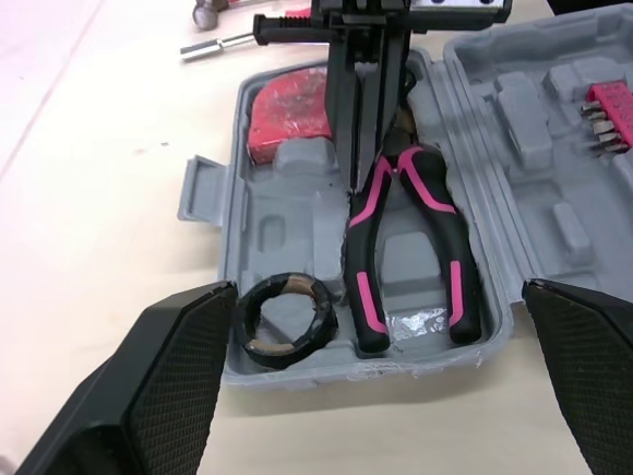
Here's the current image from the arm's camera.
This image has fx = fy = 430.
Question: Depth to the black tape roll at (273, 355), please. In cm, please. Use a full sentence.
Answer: The camera is separated from the black tape roll at (273, 355) by 16.9 centimeters.

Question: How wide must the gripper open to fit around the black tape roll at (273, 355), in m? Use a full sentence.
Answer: A grasp on the black tape roll at (273, 355) requires a jaw opening of about 0.042 meters.

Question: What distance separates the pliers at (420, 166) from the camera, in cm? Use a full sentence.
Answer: The pliers at (420, 166) sits 20.9 centimeters from the camera.

